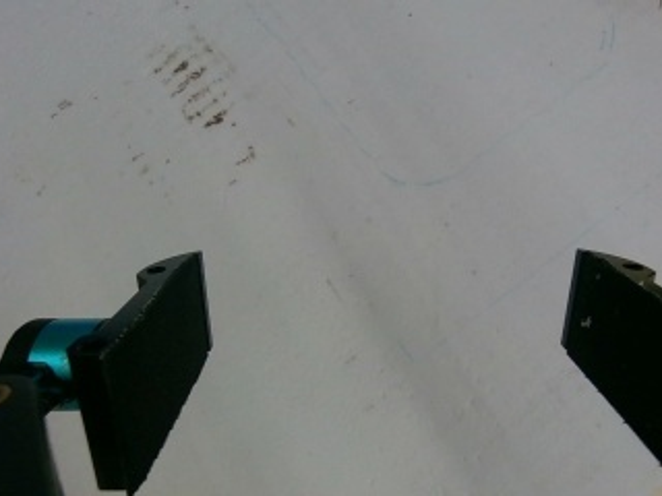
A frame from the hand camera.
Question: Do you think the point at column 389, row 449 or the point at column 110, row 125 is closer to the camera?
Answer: It's the point at column 389, row 449.

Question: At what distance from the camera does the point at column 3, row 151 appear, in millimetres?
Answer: Approximately 292 mm.

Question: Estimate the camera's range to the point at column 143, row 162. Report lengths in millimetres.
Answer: 283 mm or so.

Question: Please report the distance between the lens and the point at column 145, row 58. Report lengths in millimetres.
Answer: Looks like 297 mm.

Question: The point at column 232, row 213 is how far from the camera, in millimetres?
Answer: About 272 mm.

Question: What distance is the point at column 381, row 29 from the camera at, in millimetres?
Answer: Its depth is about 287 mm.

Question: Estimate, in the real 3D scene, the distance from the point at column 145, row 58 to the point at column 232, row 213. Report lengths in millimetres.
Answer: Roughly 124 mm in a straight line.

